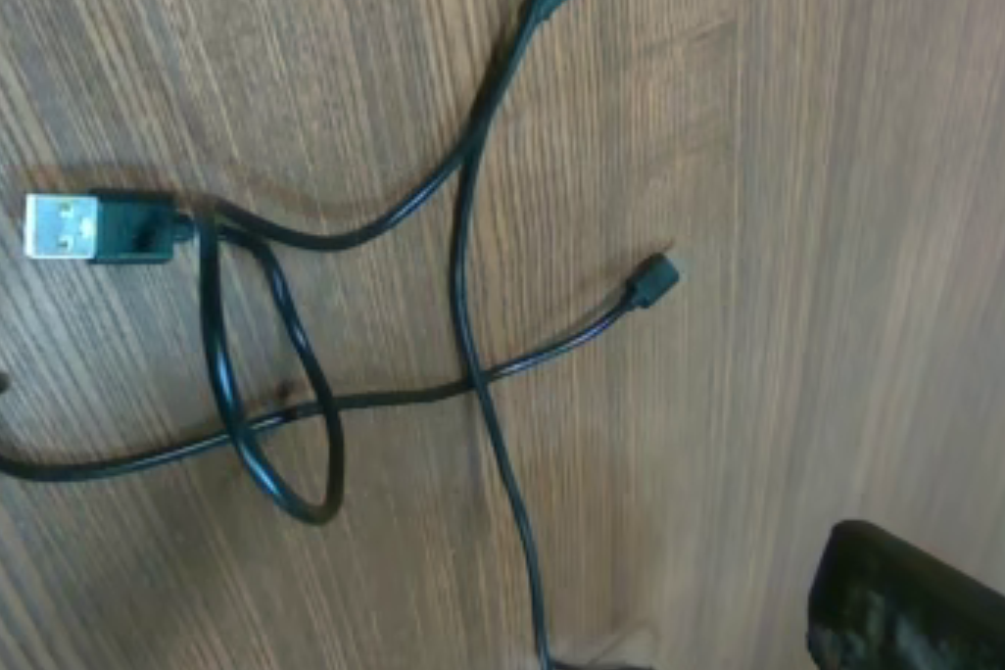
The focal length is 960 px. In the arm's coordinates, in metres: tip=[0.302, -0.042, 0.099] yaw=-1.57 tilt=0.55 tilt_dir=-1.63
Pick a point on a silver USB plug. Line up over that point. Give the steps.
Silver USB plug: at (89, 224)
Where the gripper would land: (50, 160)
Offset right in the picture ≈ 0.005 m
Offset up in the picture ≈ -0.014 m
Picture right, in the arm's axes = (cos(yaw), sin(yaw)) = (cos(-1.57), sin(-1.57)) = (0.001, -1.000)
Picture up, in the arm's axes = (-sin(yaw), cos(yaw)) = (1.000, 0.001)
Move = offset right × picture right + offset up × picture up = 0.005 × (0.001, -1.000) + (-0.014) × (1.000, 0.001) = (-0.014, -0.005) m
Target = tip + move = (0.302, -0.042) + (-0.014, -0.005) = (0.288, -0.047) m
Distance to move = √((-0.014)² + (-0.005)²) = 0.015 m
Lined up before the move (within 0.02 m)? 0.015 < 0.02, so yes
